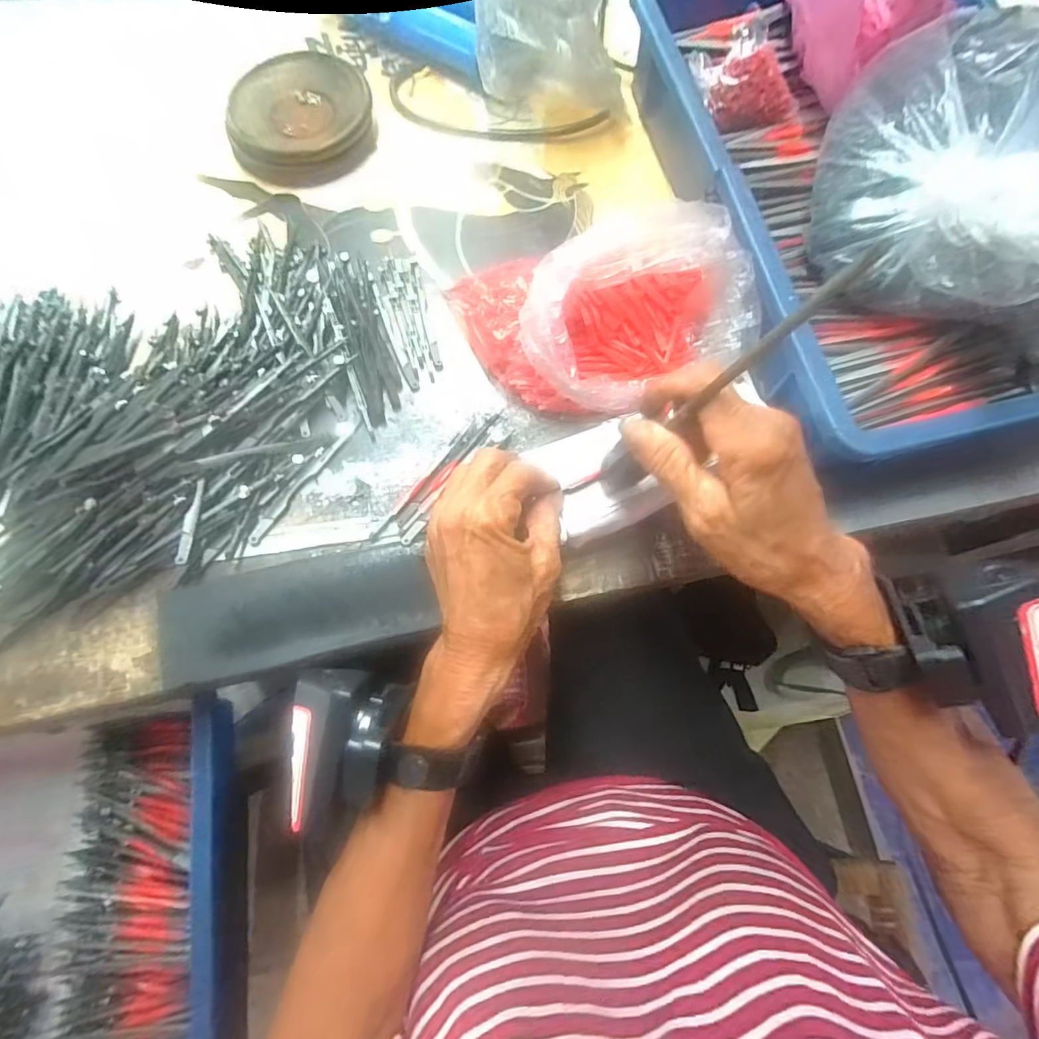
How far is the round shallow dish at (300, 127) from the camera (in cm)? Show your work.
Edge pixels: (224, 119), (374, 120)
Actual span ≈ 12.6 cm
Span in the image = √((374 - 224)² + (120 - 119)²) = 150 px
Focal length ≈ 520 px
Depth = focal length · actual span / span in the image = 520 · 12.6 / 150 = 43.7 cm
